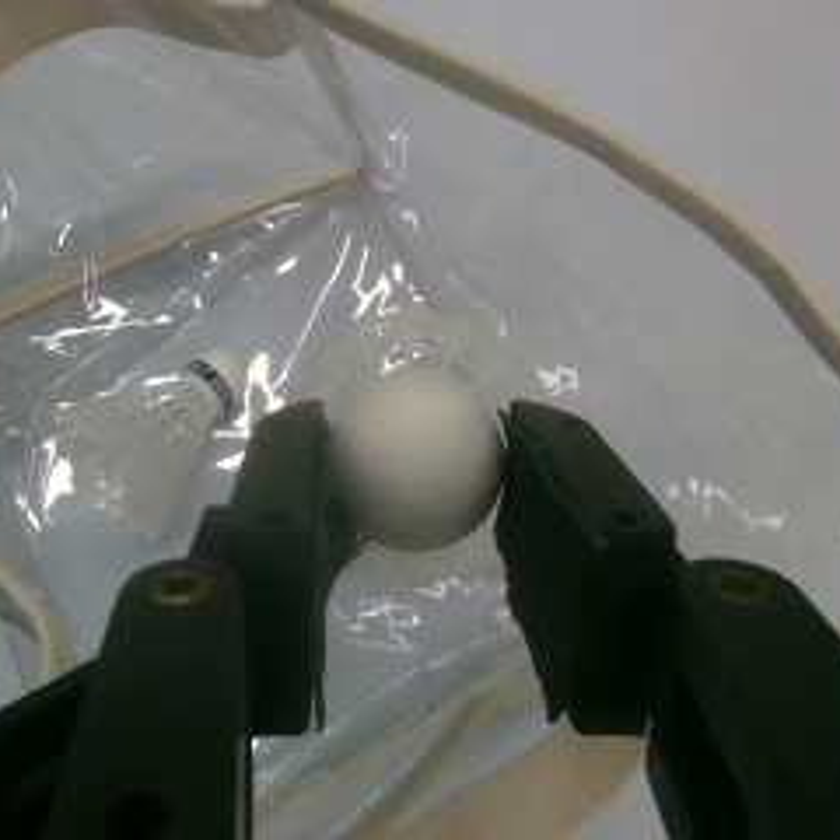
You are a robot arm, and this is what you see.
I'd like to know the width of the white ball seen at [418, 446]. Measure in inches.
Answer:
0.9 inches
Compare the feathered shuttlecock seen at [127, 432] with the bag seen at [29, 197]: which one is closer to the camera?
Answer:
The feathered shuttlecock
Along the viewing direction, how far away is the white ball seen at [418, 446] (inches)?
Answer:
3.7 inches
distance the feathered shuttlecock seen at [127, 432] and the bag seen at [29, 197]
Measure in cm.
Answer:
13.2 centimetres
